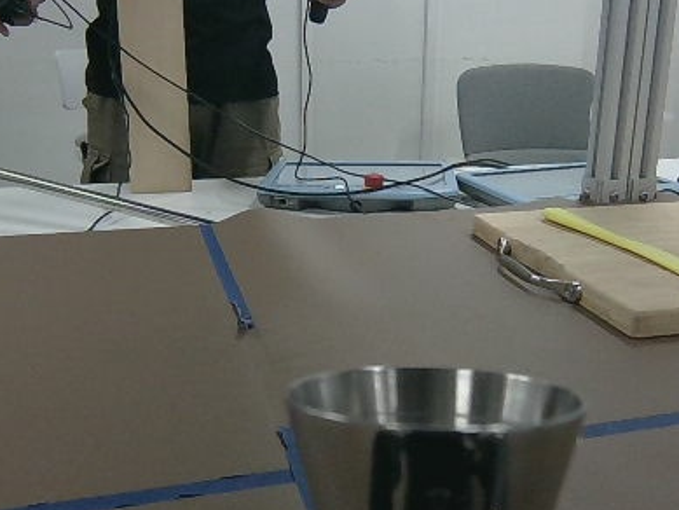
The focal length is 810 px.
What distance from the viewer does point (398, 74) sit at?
2688mm

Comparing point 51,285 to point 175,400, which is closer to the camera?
point 175,400

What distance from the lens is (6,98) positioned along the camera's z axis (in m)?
2.408

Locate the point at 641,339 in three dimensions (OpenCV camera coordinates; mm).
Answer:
(175, 49, 465)

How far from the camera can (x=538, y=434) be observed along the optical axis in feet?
0.500

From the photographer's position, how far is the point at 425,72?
106.57 inches

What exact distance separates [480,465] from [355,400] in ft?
0.204

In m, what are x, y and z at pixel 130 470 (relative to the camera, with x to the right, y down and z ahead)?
(-0.086, 0.089, 0.336)

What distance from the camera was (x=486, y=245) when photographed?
0.647 metres

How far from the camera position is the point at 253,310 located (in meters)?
0.510

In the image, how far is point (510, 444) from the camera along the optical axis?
0.488ft

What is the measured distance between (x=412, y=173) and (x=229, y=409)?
0.939 meters

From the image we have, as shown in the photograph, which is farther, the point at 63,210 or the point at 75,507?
the point at 63,210

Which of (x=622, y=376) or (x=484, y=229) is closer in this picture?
(x=622, y=376)

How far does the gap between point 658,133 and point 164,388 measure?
54.8 cm

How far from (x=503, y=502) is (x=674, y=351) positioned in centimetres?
33.9

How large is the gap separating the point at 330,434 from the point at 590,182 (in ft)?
2.154

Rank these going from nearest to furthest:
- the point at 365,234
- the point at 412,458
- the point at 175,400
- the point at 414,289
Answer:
the point at 412,458 < the point at 175,400 < the point at 414,289 < the point at 365,234

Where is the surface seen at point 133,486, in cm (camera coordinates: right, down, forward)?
(-8.2, 9.2, 32.6)

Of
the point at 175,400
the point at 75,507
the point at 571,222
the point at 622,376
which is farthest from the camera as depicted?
the point at 571,222

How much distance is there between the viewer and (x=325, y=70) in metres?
2.628

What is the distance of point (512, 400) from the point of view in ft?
0.671

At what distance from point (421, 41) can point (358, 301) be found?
7.499 ft
